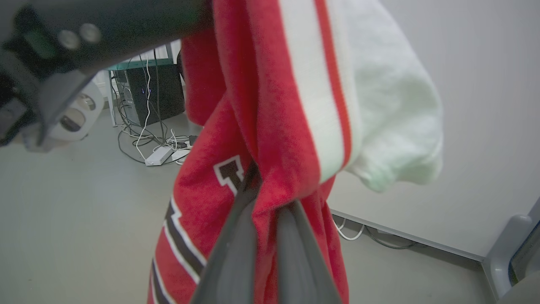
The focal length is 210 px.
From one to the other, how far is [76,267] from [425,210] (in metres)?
1.05

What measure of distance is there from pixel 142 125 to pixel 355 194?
1609 millimetres

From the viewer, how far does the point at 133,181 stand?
3.316 ft

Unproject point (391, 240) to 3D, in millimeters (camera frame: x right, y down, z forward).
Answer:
(416, 307, 687)

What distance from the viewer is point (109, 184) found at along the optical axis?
0.99 metres

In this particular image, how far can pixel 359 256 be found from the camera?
0.64 m

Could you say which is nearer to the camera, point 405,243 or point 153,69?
point 405,243

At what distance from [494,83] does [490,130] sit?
0.10 meters

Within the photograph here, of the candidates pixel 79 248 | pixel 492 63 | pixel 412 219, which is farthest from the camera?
pixel 79 248

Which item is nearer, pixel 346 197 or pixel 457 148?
pixel 457 148

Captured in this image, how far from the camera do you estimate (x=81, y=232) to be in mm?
721

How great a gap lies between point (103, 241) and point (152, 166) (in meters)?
0.51

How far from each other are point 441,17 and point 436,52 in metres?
0.07

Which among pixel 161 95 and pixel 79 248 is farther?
pixel 161 95

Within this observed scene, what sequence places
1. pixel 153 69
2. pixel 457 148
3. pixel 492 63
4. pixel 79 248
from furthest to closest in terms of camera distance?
pixel 153 69 → pixel 79 248 → pixel 457 148 → pixel 492 63

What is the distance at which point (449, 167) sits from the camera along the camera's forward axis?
0.50m

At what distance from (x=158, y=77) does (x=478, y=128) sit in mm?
1889

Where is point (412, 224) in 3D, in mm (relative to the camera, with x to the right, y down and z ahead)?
(428, 222, 600)

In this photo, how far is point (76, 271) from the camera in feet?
1.95

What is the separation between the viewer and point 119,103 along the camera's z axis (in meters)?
1.58

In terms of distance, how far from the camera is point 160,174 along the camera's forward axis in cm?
107.5

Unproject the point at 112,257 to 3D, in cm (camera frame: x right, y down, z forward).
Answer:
(-49.9, 34.2, 63.8)

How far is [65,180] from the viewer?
1011 millimetres
